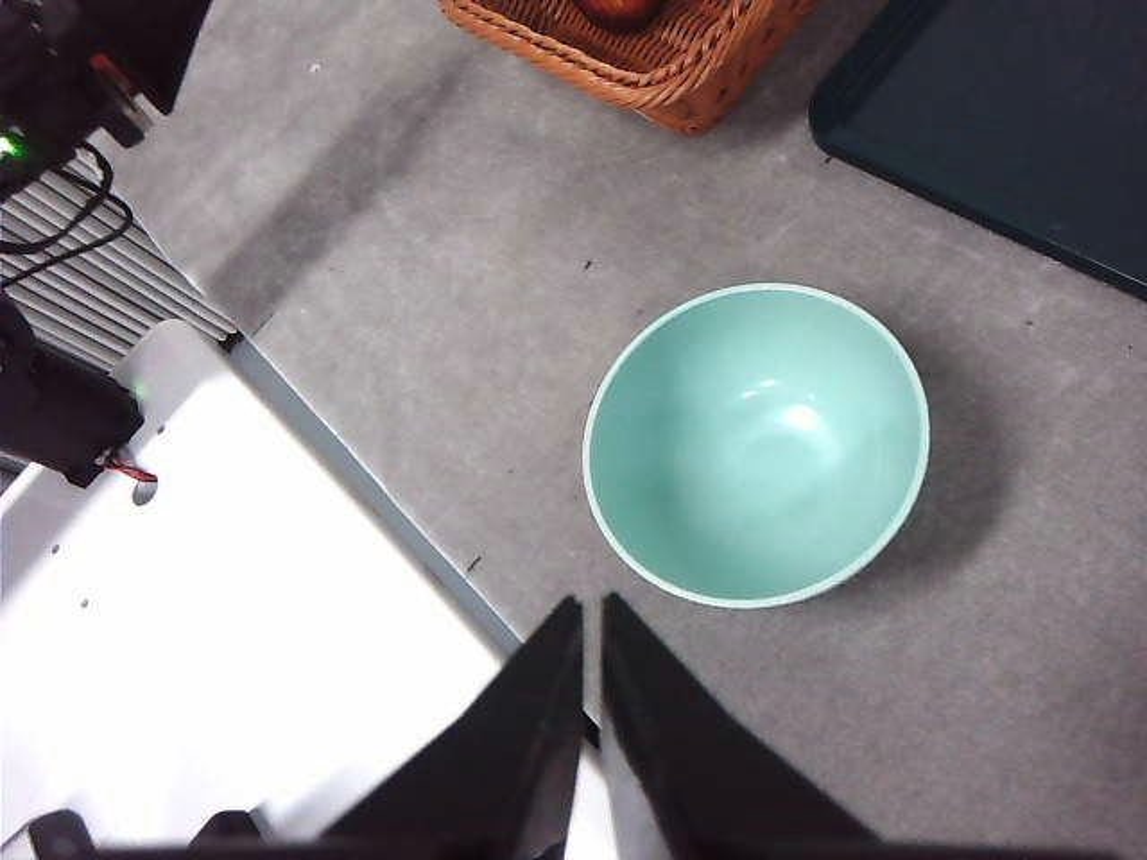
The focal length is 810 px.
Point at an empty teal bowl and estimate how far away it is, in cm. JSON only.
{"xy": [757, 445], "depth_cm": 33.6}
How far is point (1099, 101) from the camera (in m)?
0.326
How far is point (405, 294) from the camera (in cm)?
44.4
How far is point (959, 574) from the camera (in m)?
0.288
